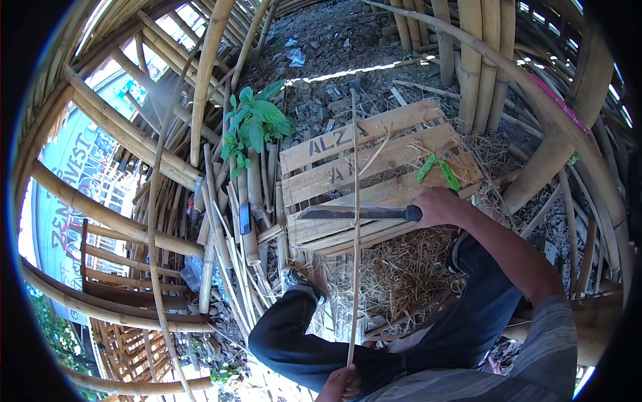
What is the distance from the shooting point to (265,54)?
2142 mm

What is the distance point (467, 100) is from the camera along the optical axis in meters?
0.682

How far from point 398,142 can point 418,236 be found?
414mm

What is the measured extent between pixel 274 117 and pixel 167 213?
114.2 centimetres

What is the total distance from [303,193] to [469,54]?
0.802 metres

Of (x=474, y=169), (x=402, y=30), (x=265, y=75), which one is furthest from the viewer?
(x=265, y=75)

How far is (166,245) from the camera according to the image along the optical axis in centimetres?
91.9

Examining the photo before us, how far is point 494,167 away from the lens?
750 mm

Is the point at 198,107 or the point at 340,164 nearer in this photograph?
the point at 340,164

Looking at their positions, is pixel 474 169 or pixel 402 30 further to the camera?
pixel 402 30

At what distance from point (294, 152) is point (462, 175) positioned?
0.545m

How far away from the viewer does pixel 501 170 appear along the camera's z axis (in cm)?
73.5

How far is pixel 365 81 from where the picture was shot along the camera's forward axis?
130.6cm

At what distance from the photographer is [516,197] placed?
0.548 m

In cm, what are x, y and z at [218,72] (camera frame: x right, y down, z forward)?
(-122.7, -138.6, 172.7)

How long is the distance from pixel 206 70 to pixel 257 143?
0.545 m

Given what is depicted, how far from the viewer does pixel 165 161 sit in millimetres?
1026

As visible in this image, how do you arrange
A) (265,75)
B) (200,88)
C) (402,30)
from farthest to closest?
(265,75)
(402,30)
(200,88)

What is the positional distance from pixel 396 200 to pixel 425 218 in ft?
0.456

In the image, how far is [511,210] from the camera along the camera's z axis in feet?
1.937

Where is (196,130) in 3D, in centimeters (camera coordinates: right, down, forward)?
(-71.4, -36.1, 90.2)

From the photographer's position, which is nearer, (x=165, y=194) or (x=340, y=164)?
(x=340, y=164)

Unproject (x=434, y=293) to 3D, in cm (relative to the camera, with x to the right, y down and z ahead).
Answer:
(45.3, 40.8, 72.2)
